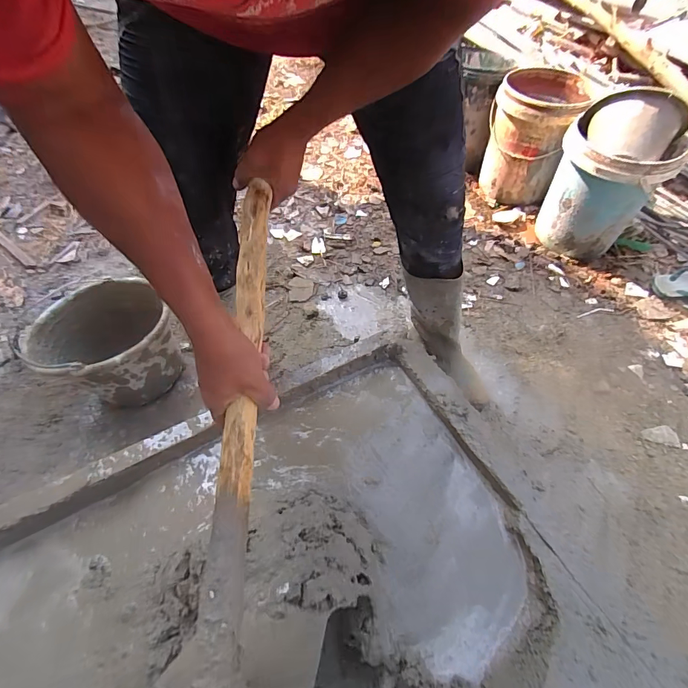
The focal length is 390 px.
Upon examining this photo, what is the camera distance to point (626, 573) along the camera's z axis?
0.749 m

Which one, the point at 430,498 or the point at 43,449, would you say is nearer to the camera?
the point at 430,498

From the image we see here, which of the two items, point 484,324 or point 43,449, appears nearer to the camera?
point 43,449

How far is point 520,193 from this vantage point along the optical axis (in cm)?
144.1

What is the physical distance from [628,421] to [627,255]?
62.5 centimetres

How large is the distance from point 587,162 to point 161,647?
1.481 meters

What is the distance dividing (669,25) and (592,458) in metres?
2.244

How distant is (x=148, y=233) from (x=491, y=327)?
39.10 inches

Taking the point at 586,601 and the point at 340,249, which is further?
the point at 340,249

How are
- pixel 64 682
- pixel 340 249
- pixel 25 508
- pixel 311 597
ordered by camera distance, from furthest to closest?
pixel 340 249 → pixel 25 508 → pixel 64 682 → pixel 311 597

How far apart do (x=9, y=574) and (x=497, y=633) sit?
32.82 inches

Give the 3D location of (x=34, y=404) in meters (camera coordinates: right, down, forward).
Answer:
(-0.753, 0.146, 0.945)

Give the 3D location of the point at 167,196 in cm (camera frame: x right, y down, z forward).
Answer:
(-17.2, -14.4, 38.0)

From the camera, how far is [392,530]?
72.4cm

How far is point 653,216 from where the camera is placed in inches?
53.87

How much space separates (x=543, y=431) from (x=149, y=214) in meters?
0.959

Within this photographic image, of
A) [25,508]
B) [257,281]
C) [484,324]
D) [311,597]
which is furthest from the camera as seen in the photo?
[484,324]

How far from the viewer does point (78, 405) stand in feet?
3.100

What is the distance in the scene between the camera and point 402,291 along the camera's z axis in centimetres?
123.7

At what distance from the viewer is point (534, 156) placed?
1319mm

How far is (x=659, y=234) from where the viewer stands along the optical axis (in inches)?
52.89

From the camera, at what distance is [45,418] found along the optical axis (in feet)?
3.022

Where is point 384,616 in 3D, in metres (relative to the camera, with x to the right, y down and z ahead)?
(0.069, 0.460, 0.657)
